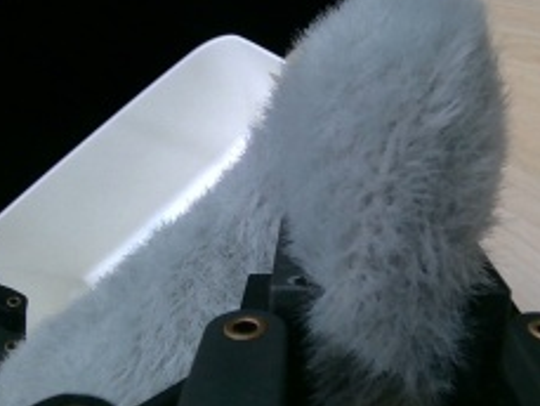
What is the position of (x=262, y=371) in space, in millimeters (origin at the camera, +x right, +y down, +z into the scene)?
(-1, 21, 63)

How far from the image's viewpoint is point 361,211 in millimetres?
75

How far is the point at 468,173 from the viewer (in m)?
0.08

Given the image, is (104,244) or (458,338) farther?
(104,244)

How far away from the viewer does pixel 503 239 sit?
299 mm

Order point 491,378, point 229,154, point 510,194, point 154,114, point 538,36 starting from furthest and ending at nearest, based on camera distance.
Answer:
point 229,154 > point 154,114 > point 538,36 > point 510,194 > point 491,378

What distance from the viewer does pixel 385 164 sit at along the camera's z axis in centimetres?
7.5

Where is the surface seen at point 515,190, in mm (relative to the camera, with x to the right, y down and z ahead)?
(156, -8, 313)

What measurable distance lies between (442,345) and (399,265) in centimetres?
1.4

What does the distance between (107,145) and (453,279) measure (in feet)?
1.30

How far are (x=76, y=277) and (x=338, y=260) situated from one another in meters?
0.43

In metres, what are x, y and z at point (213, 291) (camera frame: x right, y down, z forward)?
(-0.013, 0.020, 0.119)

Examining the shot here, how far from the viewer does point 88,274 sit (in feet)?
1.54

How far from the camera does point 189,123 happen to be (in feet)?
1.49

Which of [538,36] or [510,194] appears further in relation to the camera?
[538,36]

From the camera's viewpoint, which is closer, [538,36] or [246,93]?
[538,36]

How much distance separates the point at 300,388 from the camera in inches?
3.14

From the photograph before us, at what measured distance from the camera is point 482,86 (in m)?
0.08

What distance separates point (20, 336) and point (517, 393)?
19.9 centimetres

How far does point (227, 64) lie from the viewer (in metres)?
0.43

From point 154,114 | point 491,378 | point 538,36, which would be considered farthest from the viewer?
point 154,114

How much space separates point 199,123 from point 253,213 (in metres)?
0.35

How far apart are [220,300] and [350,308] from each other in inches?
1.86
